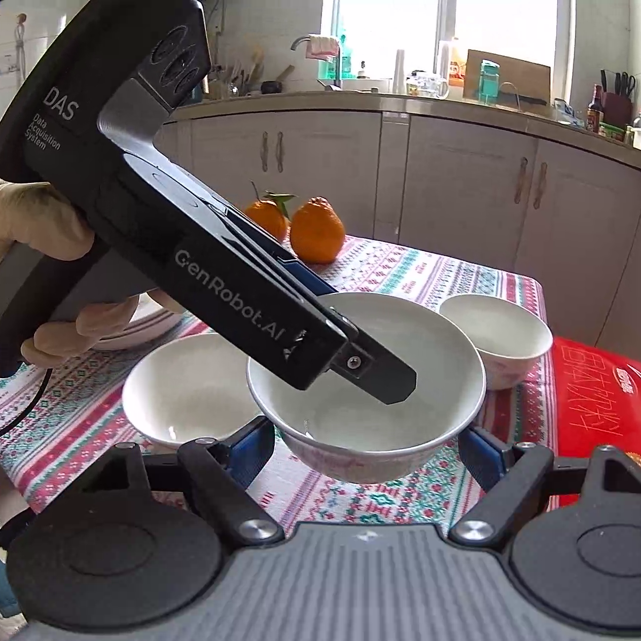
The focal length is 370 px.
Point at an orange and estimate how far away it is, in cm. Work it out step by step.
Location: (318, 230)
Edge pixels: (299, 208), (333, 260)
Size in the image = sqrt((333 - 299)**2 + (260 - 208)**2) = 62 px
Actual size ~ 9.1 cm
Distance = focal length * actual size / size in the image = 370 * 9.1 / 62 = 54.3 cm
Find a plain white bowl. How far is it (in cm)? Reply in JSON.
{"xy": [186, 390], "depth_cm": 26.9}
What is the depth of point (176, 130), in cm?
114.7
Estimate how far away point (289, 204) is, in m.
1.213
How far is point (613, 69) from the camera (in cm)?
94.2
